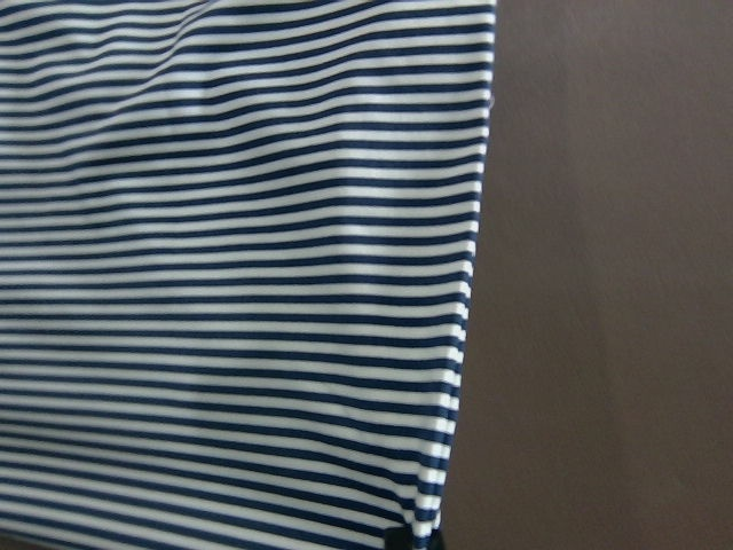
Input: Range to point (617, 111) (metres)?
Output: I'd estimate 0.178 metres.
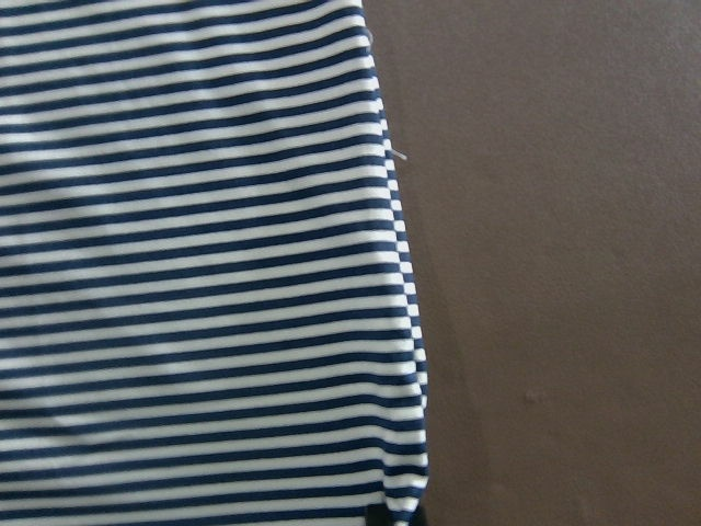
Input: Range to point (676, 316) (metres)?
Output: I'd estimate 0.152 metres.
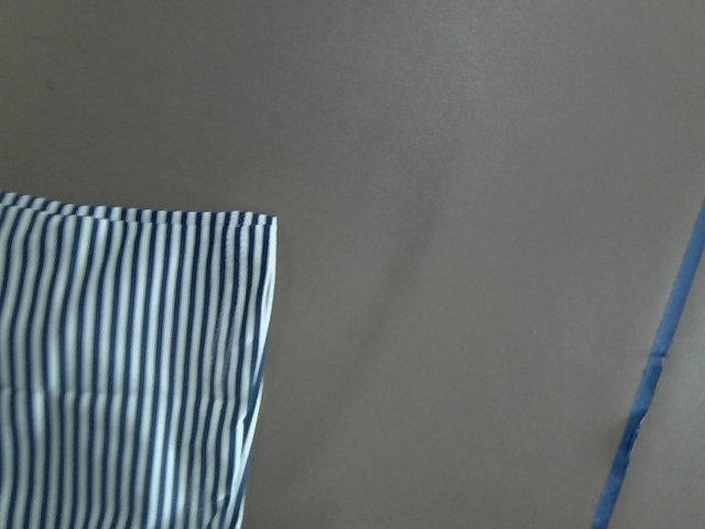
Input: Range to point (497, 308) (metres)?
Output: I'd estimate 0.260 metres.
